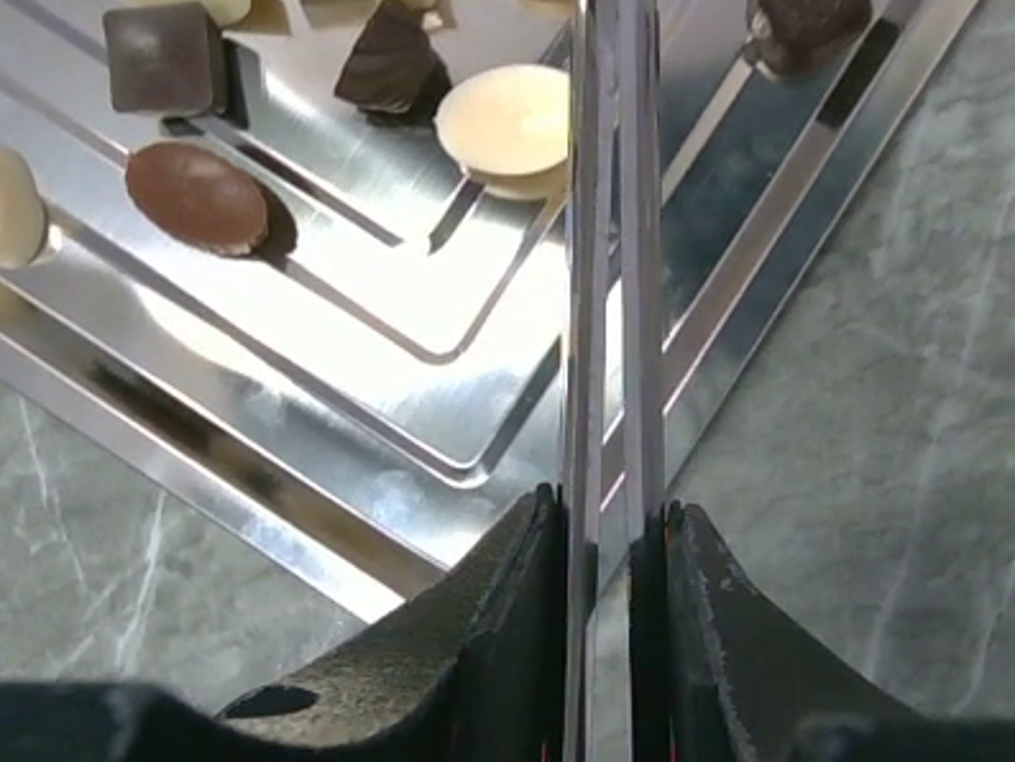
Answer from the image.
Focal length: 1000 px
the tray near column 343, row 395 distance to camera - 10.7 inches.
the dark brown chocolate near column 185, row 190 grasp width - 0.9 inches.
length of the dark brown chocolate near column 185, row 190 - 1.5 inches.
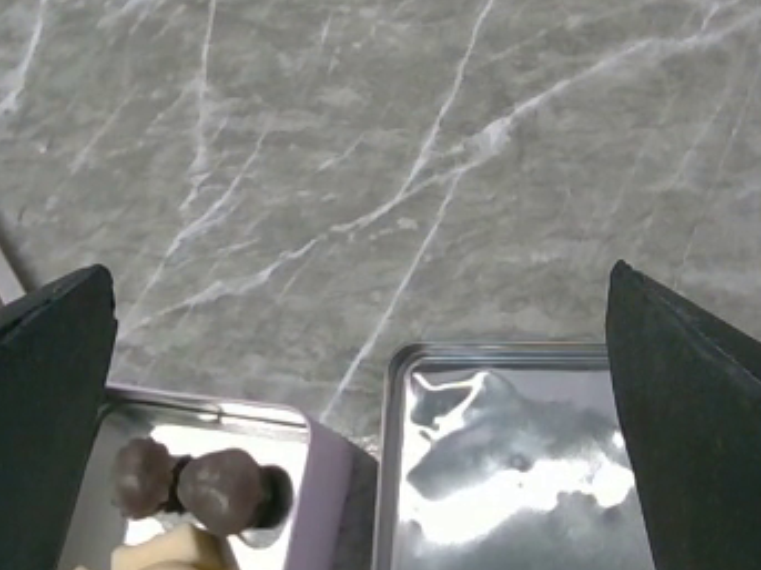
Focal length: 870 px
the chocolate near column 143, row 469 distance to camera - 12.9 inches.
the chocolate near column 143, row 469 grasp width - 0.9 inches.
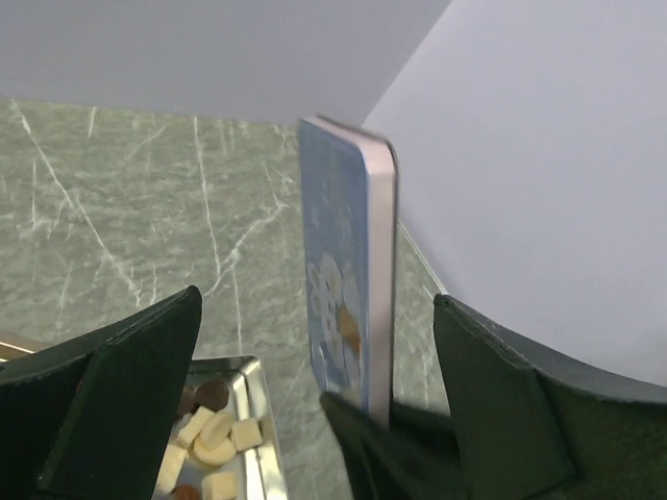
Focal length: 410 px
the chocolate near column 212, row 395 distance to camera - 15.9 inches.
